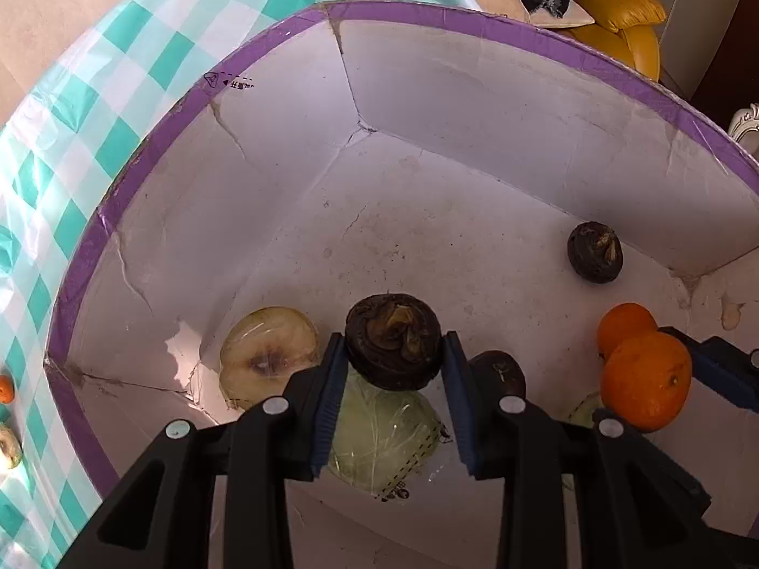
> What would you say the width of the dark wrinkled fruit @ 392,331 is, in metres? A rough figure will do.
0.03
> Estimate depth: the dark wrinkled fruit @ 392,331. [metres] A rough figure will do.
0.11
